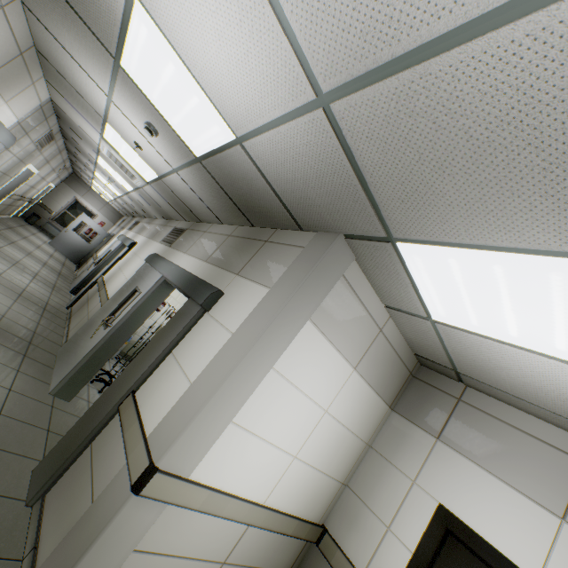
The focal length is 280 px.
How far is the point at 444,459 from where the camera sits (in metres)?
2.90

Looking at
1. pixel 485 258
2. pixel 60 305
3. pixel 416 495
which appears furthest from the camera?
pixel 60 305

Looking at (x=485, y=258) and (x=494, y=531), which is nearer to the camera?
(x=485, y=258)

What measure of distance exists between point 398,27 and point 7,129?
6443 mm

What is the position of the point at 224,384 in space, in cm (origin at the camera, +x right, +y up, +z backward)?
(-43, -72, -202)

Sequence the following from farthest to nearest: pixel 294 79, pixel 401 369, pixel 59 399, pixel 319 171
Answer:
pixel 59 399
pixel 401 369
pixel 319 171
pixel 294 79

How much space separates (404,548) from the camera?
2652mm

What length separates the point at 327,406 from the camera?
277 cm

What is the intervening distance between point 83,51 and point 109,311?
3.44 metres

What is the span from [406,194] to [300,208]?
105 centimetres

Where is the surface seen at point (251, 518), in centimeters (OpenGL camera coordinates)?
(-28, -200, -242)

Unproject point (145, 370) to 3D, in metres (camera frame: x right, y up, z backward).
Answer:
(-1.30, -0.81, -2.66)

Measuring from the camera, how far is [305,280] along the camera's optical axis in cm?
225

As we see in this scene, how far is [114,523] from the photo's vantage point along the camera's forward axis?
177 centimetres

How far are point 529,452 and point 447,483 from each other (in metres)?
0.78

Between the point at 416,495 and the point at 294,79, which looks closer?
the point at 294,79

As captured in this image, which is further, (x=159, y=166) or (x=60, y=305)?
(x=60, y=305)

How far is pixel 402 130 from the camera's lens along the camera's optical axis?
130 cm

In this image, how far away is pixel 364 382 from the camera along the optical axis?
304cm

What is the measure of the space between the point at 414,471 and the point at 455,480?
0.38 meters

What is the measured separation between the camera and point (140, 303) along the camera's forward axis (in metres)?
4.19

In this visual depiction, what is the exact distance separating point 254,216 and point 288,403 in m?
2.05

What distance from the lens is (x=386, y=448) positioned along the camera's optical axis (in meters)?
3.26
